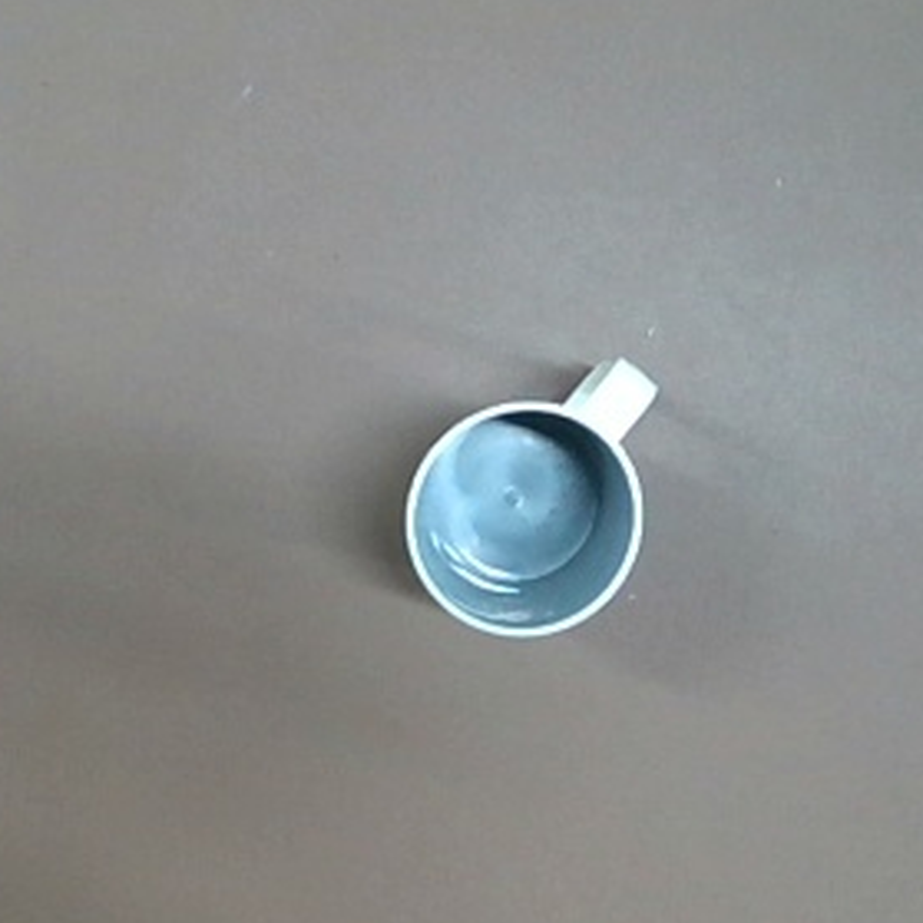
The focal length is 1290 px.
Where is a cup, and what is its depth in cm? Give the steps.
Location: (524, 514)
Endpoints: (510, 637), (537, 403)
Size in pixels = sqrt((537 - 510)^2 + (637 - 403)^2) = 236 px
Real size ≈ 9.3 cm
Depth = focal length * real size / size in pixels = 1290 * 9.3 / 236 = 50.8 cm
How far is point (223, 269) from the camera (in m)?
0.537
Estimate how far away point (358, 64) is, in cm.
52.2
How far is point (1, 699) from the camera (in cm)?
56.9
